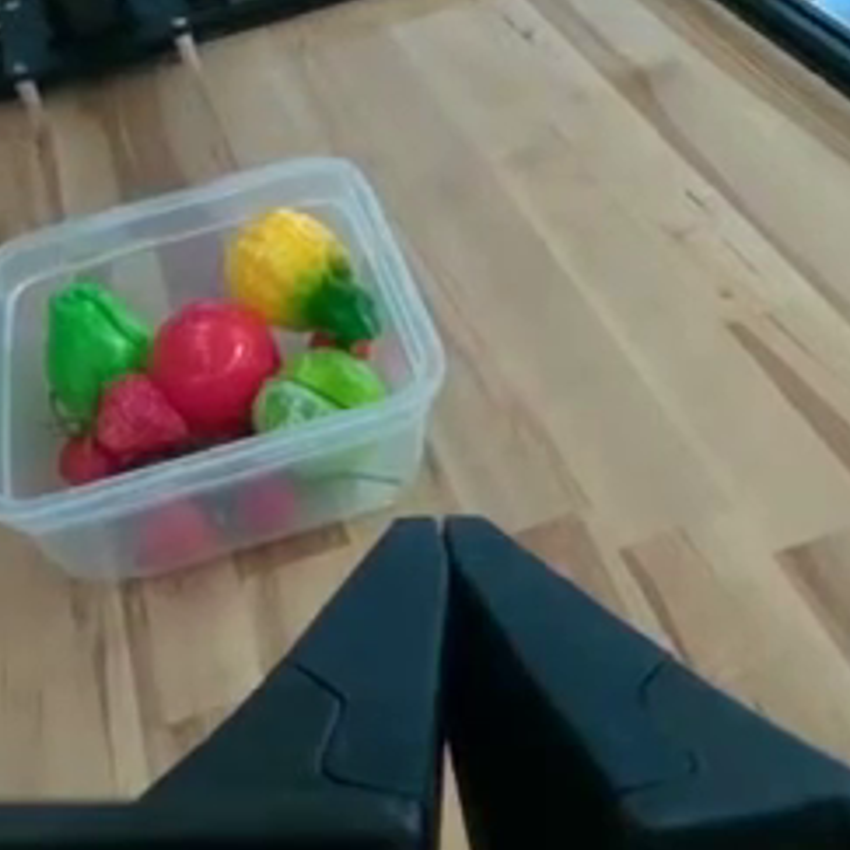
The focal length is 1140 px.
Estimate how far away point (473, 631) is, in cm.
8.5
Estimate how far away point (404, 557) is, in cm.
9.4
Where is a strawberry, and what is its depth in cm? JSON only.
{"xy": [138, 421], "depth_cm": 44.1}
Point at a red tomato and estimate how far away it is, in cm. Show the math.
Location: (218, 362)
Edge pixels: (175, 405), (262, 318)
Apparent size = sqrt((262 - 175)**2 + (405 - 318)**2) = 123 px
Real size ~ 4.8 cm
Depth = focal length * real size / apparent size = 1140 * 4.8 / 123 = 44.5 cm
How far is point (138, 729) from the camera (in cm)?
37.5
